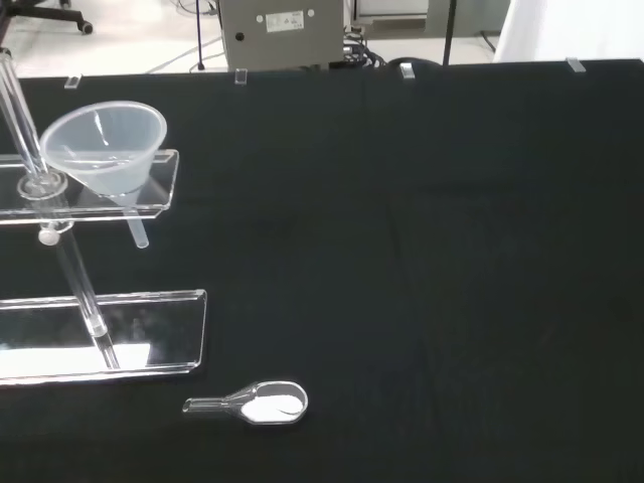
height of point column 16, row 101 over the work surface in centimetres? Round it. 25cm
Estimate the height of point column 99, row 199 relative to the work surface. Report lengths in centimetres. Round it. 18cm
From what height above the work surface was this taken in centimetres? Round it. 47cm
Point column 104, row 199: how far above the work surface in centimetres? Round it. 18cm
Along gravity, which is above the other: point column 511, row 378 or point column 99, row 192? Point column 99, row 192
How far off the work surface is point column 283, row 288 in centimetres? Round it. 0cm
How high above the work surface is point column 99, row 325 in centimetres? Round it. 2cm
